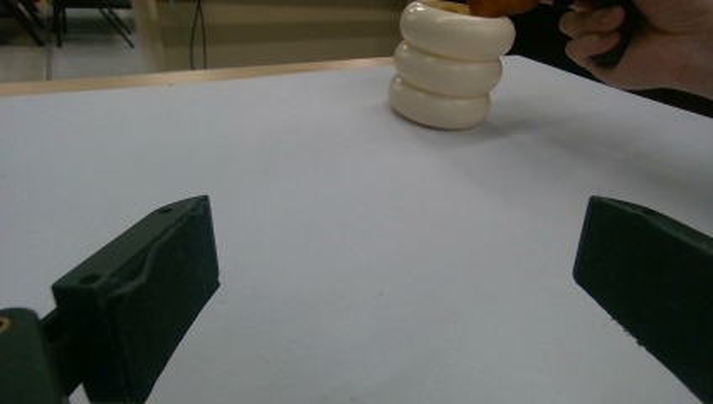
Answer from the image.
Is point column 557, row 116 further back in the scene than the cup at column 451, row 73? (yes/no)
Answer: yes
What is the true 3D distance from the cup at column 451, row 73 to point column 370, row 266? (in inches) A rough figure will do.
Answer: 8 inches
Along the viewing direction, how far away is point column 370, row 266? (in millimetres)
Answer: 196 millimetres
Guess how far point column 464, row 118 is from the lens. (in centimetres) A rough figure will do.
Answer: 34 centimetres
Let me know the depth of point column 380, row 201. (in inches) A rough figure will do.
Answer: 10 inches
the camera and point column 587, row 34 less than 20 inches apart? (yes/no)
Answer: yes
